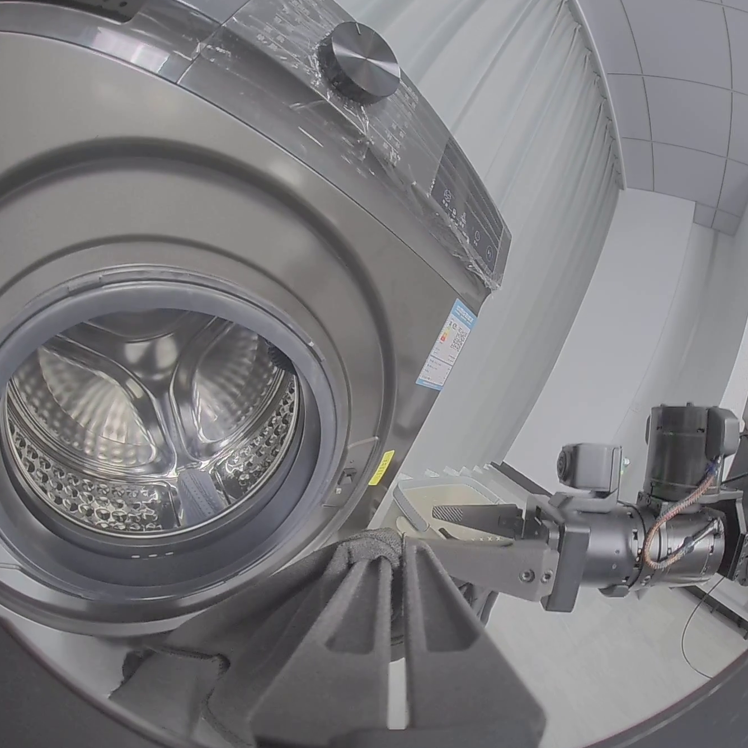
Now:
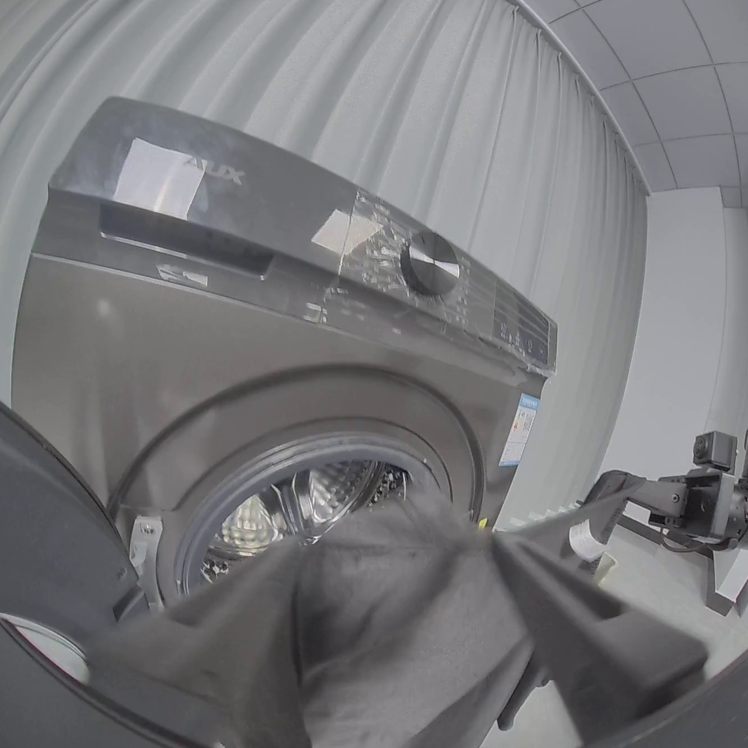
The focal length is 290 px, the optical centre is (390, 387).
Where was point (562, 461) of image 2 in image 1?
[484, 418]
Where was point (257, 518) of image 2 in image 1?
[129, 431]
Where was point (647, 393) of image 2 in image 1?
[576, 370]
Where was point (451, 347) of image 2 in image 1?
[371, 185]
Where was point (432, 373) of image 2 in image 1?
[336, 210]
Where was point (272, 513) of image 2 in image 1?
[148, 427]
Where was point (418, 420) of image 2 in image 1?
[308, 280]
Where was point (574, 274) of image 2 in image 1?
[532, 233]
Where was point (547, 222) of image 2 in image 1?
[518, 171]
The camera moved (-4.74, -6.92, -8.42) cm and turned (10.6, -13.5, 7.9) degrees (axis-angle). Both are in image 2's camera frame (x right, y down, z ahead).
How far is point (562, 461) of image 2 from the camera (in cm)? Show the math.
Same point in image 1: (484, 418)
Lens distortion: too large to triangulate
Depth by eye ≈ 160.5 cm
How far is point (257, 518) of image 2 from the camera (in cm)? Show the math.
Same point in image 1: (129, 431)
Lens distortion: too large to triangulate
Depth by eye ≈ 52.4 cm
